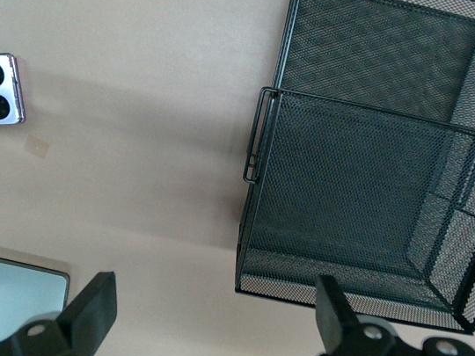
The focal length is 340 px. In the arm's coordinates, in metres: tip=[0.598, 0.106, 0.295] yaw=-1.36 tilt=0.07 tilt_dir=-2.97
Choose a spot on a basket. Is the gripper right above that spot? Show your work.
Basket: at (383, 174)
Where the gripper would land: (231, 161)
Gap right in the image ≈ 0.205 m
Gap up in the image ≈ -0.019 m
Image right, in the arm's axes = (cos(yaw), sin(yaw)) = (cos(-1.36), sin(-1.36)) = (0.209, -0.978)
Image up, in the arm's axes = (-sin(yaw), cos(yaw)) = (0.978, 0.209)
Move = gap right · image right + gap up · image up = 0.205 · (0.209, -0.978) + (-0.019) · (0.978, 0.209) = (0.024, -0.204) m
New position = tip + move = (0.598, 0.106) + (0.024, -0.204) = (0.622, -0.098) m
Distance to move = √(0.024² + (-0.204)²) = 0.205 m
Lined up (within 0.02 m)? 0.205 ≥ 0.02, so no
